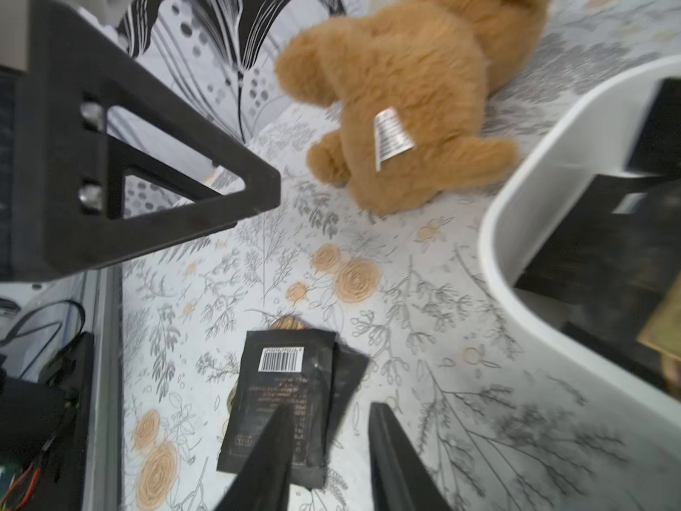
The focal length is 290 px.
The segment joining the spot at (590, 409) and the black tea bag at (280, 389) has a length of 169 mm.
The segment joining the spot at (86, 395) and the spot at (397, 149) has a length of 362 mm.
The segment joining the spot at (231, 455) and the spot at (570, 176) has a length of 267 mm.
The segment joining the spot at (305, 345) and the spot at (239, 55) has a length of 472 mm.
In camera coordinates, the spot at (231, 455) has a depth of 187 mm.
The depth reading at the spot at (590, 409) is 138 mm.
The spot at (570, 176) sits 174 mm from the camera.
